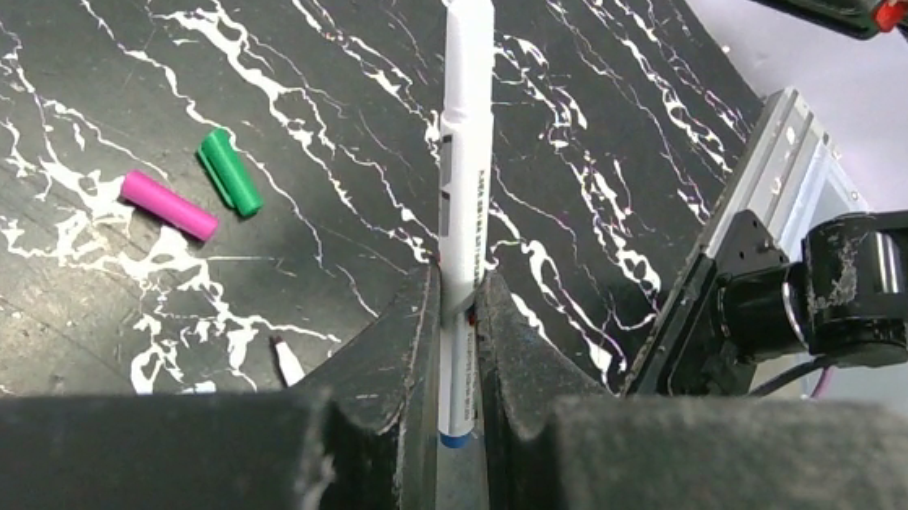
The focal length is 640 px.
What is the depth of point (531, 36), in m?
0.453
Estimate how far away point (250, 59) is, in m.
0.326
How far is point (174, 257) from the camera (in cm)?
27.7
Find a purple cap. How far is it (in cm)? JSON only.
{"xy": [140, 189], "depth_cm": 26.6}
